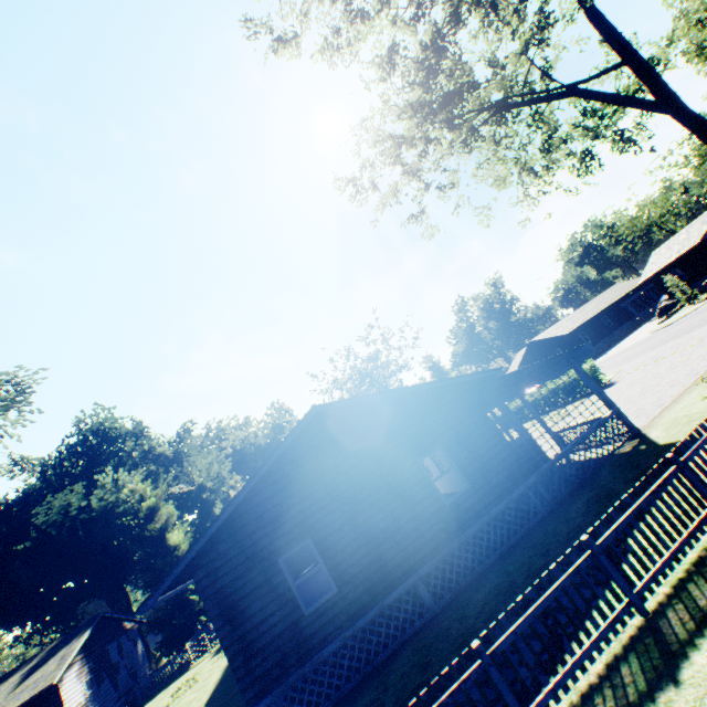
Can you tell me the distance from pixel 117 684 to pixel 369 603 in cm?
2762

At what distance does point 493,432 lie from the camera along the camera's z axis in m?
12.1

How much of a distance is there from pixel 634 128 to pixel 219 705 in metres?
30.3

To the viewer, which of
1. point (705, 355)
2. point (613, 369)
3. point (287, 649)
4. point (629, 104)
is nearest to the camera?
point (287, 649)

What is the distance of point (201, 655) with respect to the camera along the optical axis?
89.1ft

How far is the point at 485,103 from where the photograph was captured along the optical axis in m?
20.1

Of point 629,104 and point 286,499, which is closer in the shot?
point 286,499

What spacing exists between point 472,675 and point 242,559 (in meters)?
6.93

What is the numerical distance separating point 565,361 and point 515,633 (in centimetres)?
1092

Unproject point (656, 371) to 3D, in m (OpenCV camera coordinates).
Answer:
(16.31, 0.98, 19.02)

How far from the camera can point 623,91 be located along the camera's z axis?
47.0ft

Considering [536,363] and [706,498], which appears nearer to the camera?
[706,498]

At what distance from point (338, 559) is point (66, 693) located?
2385 centimetres

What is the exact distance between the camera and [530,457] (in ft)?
40.9

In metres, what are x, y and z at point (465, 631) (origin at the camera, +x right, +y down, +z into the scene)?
(2.58, 6.40, 8.15)

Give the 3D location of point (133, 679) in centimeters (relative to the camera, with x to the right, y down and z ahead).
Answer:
(-1634, 2420, 2620)

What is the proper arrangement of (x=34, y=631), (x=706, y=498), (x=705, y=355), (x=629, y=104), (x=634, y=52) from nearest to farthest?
(x=706, y=498)
(x=634, y=52)
(x=629, y=104)
(x=705, y=355)
(x=34, y=631)

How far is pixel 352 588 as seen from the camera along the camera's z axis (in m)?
9.86

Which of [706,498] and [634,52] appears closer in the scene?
[706,498]

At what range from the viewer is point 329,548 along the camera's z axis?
10195 millimetres

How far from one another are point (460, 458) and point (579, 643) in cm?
640

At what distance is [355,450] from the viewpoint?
11.4 metres

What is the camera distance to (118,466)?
42.9 meters
